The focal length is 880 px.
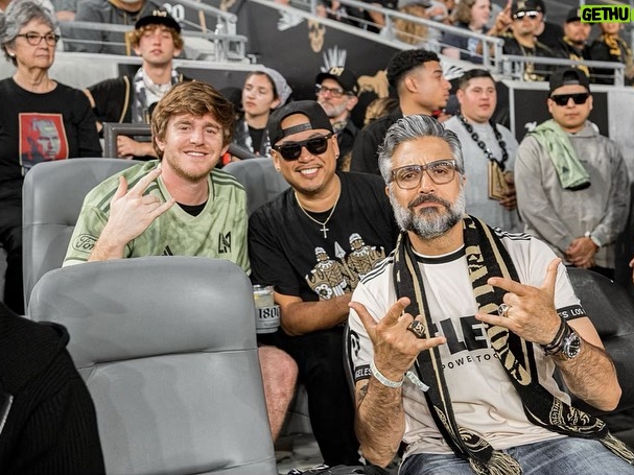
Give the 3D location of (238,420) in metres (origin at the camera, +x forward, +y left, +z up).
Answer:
(2.00, 0.18, -0.41)

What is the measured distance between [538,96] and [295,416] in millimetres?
4097

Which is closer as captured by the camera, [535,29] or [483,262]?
[483,262]

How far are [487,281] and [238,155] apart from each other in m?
1.96

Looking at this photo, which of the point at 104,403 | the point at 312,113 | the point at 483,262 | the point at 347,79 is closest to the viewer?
the point at 104,403

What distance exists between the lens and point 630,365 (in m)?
2.72

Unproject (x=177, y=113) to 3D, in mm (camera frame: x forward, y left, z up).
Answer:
(2970, 469, 416)

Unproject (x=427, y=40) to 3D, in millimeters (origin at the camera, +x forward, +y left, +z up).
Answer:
(6750, -846, 1509)

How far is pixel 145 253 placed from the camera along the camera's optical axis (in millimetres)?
2825

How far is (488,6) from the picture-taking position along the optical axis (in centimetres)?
696

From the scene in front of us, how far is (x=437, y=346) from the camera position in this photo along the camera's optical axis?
213cm

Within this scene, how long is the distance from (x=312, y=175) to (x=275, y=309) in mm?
612

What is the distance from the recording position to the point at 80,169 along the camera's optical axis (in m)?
3.14

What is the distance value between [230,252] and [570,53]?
14.9 feet

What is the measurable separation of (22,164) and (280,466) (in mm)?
1676

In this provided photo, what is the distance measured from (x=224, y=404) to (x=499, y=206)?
2.83 meters

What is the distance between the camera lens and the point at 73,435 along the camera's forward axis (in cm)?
140

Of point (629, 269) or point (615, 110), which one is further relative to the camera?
point (615, 110)

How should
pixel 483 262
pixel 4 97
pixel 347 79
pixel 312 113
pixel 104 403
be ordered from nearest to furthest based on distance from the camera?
pixel 104 403 < pixel 483 262 < pixel 312 113 < pixel 4 97 < pixel 347 79

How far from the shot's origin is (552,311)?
6.74ft

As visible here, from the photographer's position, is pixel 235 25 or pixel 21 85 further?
pixel 235 25

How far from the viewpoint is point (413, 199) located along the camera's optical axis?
237 centimetres

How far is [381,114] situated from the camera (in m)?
5.12
